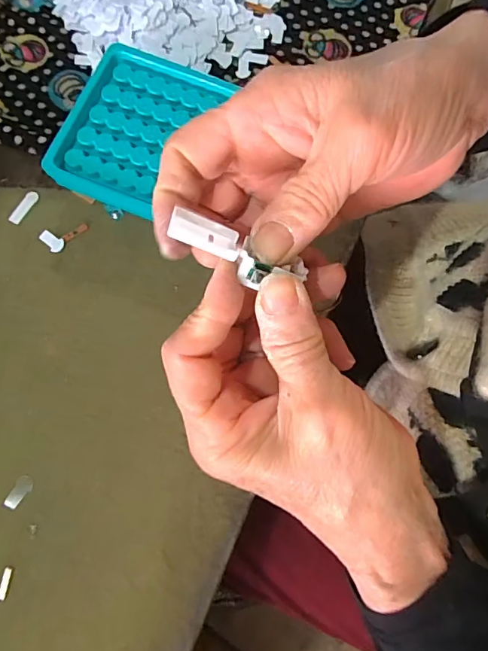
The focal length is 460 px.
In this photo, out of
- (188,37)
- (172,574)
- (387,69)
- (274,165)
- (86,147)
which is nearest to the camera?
(387,69)

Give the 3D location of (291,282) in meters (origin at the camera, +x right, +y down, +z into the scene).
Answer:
(0.017, -0.016, 0.169)

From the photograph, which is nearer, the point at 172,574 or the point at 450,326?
the point at 172,574

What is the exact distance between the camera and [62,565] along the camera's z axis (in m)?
0.239

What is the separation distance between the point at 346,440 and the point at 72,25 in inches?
12.68

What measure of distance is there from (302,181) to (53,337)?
0.166 meters

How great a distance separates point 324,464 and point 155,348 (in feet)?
0.443

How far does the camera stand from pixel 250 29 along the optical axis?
31.1 centimetres

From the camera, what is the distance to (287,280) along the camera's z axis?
169mm

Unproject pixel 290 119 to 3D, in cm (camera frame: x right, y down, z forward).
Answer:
(1.7, -7.5, 16.8)

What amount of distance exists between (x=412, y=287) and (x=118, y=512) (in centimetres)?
25.8

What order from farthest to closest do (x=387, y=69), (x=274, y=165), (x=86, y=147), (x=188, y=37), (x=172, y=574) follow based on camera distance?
(x=188, y=37), (x=86, y=147), (x=172, y=574), (x=274, y=165), (x=387, y=69)

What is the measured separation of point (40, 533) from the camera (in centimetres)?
24.4

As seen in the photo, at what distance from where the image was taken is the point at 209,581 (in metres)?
0.241

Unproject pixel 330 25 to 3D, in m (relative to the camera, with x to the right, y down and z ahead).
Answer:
(0.059, -0.205, 0.315)

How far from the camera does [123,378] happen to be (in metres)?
0.260

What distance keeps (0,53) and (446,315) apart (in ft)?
1.120

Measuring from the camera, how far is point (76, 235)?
285 millimetres

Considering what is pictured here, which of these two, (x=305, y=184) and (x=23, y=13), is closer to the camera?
(x=305, y=184)

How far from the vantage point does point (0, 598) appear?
23.7 centimetres

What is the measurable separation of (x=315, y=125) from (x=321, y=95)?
0.010m

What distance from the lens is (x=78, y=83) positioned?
0.990ft
